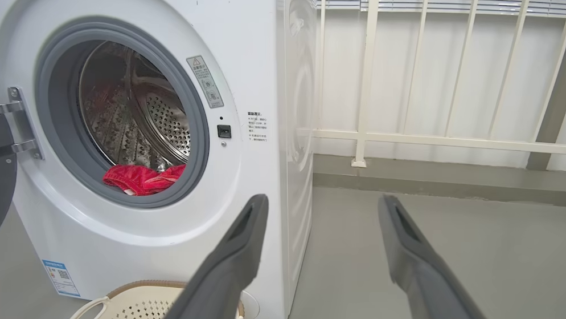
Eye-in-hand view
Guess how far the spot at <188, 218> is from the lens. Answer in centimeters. Looks like 55.7 centimeters.
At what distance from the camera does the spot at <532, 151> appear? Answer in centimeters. I'd estimate 110.8 centimeters.
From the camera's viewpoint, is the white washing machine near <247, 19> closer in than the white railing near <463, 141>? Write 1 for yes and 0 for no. 1
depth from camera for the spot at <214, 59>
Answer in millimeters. It's 413 millimeters away.
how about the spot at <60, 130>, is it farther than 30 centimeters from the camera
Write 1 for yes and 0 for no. 1
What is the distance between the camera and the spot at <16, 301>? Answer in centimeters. I'd say 74.0 centimeters.
